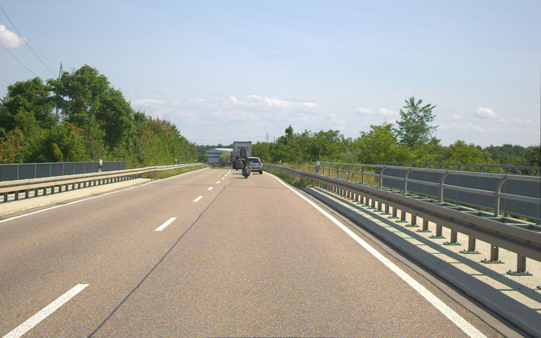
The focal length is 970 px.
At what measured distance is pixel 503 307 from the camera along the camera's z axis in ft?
30.7

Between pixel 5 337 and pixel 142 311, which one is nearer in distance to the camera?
pixel 5 337

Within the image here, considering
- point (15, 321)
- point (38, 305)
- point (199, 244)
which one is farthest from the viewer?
point (199, 244)

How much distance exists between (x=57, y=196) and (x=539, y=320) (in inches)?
924

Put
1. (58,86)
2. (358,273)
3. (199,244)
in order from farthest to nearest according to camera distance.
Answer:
(58,86) > (199,244) > (358,273)

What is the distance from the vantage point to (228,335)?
317 inches

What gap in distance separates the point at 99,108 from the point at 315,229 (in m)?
52.8

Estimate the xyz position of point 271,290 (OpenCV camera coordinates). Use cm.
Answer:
(3, 138, 1074)

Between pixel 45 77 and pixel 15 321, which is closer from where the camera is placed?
pixel 15 321

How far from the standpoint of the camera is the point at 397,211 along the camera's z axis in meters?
23.6

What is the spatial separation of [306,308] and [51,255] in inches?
235

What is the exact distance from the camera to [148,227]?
19.2m

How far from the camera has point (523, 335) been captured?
8103 mm

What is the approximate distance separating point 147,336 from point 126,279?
3.66 m

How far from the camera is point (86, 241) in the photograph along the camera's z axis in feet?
53.3

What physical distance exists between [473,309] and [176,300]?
297 centimetres

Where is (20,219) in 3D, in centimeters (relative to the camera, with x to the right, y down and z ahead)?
(-543, 118, 2115)

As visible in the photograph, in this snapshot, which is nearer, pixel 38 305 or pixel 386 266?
pixel 38 305

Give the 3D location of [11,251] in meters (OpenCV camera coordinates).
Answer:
(-3.90, 1.30, 14.63)

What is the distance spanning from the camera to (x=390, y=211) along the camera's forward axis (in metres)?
23.6

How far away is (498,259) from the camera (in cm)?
1307

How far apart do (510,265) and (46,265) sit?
20.2 ft

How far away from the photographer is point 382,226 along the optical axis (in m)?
18.9
